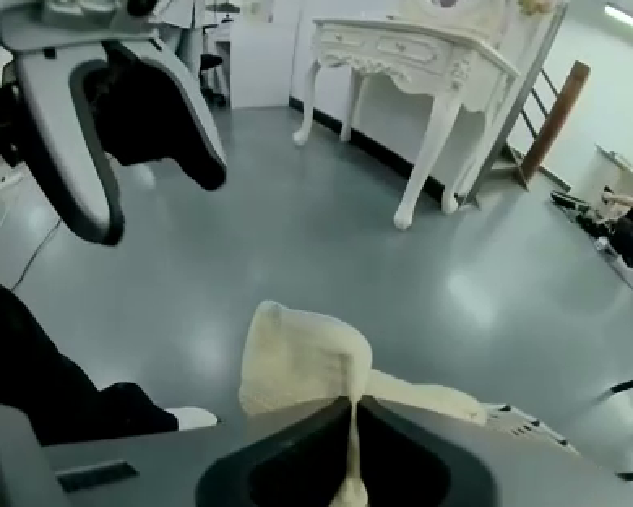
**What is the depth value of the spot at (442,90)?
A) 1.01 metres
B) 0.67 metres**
B

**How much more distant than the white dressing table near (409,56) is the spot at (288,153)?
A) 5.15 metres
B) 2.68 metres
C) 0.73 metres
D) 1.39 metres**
C

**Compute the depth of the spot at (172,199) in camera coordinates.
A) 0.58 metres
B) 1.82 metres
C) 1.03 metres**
C

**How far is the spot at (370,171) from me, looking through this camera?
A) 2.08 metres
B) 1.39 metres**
B

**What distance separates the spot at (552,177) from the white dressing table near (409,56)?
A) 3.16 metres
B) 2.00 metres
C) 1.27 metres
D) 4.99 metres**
A

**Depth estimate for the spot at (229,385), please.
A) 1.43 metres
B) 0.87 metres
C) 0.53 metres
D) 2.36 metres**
C

